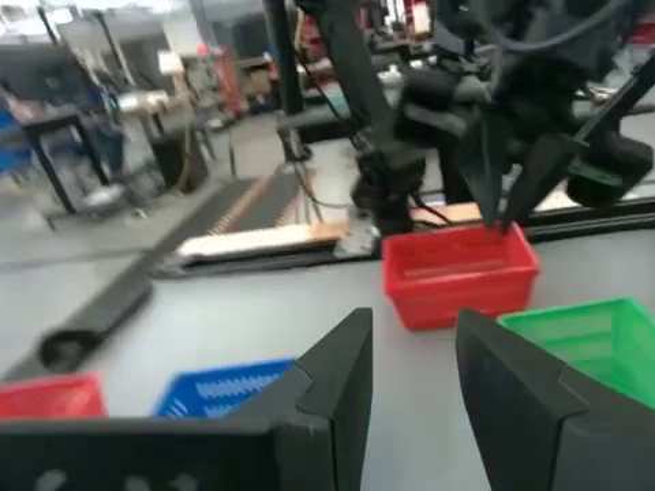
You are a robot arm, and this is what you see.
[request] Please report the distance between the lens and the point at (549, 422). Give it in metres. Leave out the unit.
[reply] 0.057
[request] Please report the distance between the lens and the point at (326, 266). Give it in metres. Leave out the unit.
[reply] 0.630
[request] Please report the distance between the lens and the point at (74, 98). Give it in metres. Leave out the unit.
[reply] 3.691
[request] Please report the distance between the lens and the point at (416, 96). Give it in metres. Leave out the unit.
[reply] 0.316
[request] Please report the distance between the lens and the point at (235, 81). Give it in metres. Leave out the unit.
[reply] 4.596
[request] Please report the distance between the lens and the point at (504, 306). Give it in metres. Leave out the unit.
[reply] 0.426
